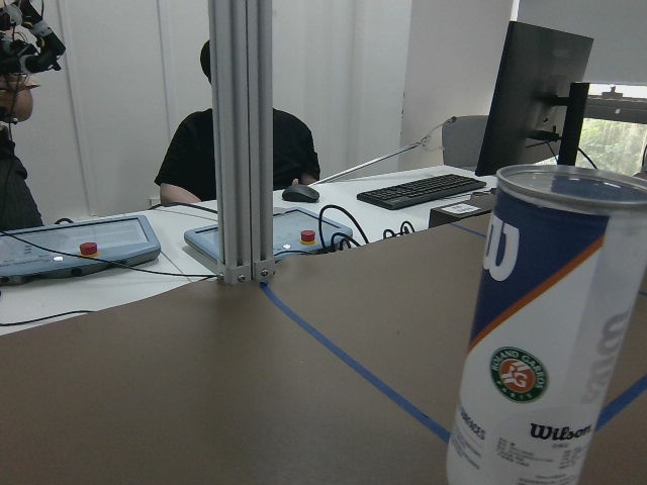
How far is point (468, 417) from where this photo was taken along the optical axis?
27.1 centimetres

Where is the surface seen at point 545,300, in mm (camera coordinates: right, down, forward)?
(103, 26, 218)

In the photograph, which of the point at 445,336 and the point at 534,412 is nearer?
the point at 534,412

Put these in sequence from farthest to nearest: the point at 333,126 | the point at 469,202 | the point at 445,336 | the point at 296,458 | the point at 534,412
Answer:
the point at 333,126 > the point at 469,202 > the point at 445,336 > the point at 296,458 > the point at 534,412

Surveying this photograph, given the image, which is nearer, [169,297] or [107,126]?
[169,297]

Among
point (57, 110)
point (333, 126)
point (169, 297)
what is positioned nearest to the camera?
point (169, 297)

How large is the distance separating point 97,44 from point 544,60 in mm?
1896

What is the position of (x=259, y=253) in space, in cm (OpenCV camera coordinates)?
(-8.0, 1.1, 58.2)

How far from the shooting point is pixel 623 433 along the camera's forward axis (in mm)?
360

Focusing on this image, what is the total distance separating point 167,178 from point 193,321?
3.700 feet

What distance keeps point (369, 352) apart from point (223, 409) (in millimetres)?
150

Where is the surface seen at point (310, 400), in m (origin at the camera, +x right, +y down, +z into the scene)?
(-0.011, 0.130, 0.389)

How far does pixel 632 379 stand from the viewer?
1.391 ft

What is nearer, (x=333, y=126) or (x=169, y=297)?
(x=169, y=297)

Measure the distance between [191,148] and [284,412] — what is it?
1308 mm

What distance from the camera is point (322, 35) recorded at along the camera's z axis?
2712 mm

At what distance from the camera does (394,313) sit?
1.730 ft

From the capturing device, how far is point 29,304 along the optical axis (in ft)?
2.413

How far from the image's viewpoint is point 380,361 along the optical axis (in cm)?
44.3

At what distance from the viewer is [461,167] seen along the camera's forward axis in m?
2.329

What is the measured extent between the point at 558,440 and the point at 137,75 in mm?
2405

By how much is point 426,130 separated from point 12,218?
1979mm

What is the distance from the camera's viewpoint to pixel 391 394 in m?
0.399
